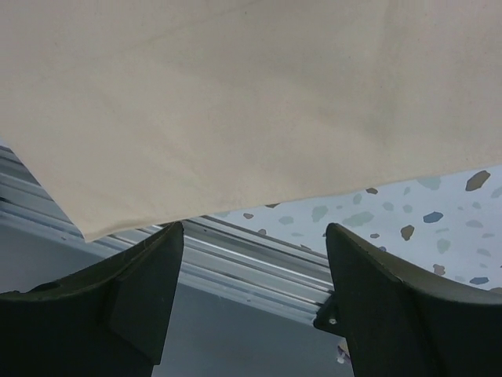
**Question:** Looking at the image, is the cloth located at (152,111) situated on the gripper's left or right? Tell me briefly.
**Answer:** Going by the photo, left.

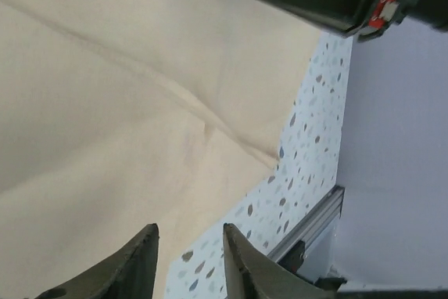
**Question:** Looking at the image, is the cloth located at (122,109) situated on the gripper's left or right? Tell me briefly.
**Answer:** Going by the photo, left.

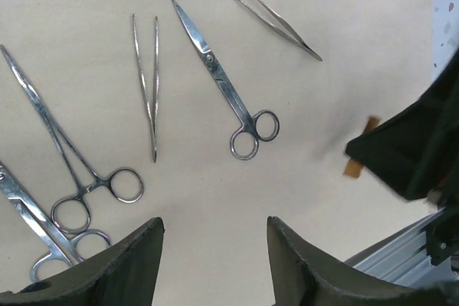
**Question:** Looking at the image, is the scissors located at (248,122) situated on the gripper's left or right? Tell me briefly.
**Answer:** Going by the photo, right.

